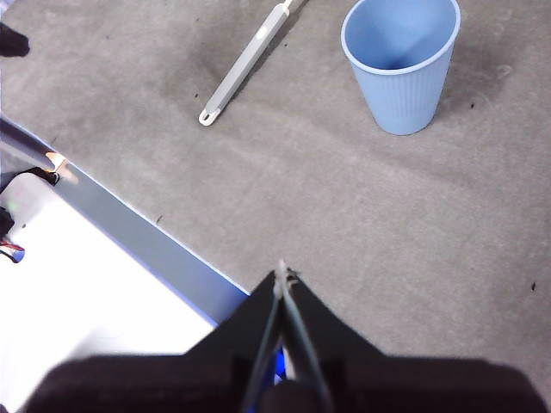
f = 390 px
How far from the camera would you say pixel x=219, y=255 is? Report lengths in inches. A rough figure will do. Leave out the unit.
15
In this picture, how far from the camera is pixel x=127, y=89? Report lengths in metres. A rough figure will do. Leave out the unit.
0.50
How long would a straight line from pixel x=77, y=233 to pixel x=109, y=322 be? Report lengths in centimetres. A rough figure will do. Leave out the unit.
11
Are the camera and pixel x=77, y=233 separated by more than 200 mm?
Yes
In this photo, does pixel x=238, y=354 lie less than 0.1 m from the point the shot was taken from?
Yes
